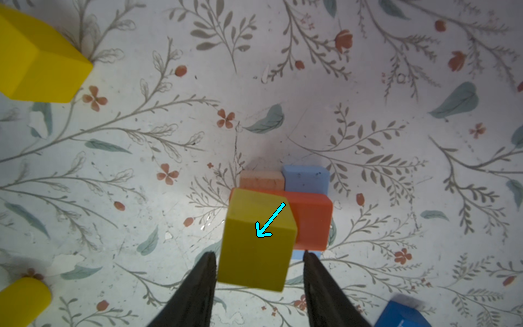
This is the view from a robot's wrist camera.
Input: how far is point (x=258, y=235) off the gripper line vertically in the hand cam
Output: 30 mm up
